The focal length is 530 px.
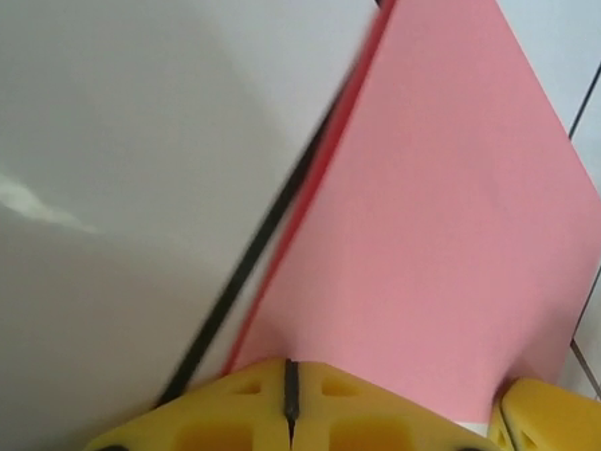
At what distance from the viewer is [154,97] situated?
64 mm

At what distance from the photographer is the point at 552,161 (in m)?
0.167

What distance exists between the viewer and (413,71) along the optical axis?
0.333 ft

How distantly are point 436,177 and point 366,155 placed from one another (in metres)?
0.027

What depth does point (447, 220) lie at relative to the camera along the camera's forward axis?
0.416 ft

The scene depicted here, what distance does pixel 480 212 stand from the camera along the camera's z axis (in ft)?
0.457

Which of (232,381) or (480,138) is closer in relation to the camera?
(232,381)

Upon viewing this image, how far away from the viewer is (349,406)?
7.6 cm

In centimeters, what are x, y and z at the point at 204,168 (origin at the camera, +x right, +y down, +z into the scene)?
(-1.3, -0.8, 7.2)

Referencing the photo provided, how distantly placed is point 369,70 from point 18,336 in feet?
0.222

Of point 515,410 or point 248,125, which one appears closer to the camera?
point 248,125

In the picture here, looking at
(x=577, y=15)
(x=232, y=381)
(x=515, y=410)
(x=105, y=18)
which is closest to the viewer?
(x=105, y=18)

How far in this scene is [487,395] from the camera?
0.179m

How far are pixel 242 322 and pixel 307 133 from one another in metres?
0.032

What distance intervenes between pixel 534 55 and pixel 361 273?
0.080 metres

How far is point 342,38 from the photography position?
0.085 meters

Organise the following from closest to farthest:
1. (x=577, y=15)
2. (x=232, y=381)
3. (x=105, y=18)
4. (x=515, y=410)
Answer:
1. (x=105, y=18)
2. (x=232, y=381)
3. (x=577, y=15)
4. (x=515, y=410)

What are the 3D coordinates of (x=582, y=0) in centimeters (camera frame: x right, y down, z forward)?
(8.2, -6.6, 15.2)

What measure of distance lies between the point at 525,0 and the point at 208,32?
9.4 cm

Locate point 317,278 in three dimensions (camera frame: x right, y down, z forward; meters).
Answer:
(0.003, 0.009, 0.097)

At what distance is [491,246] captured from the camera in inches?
5.89

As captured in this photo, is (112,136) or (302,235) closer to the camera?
(112,136)

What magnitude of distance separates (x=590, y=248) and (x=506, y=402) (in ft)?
0.278
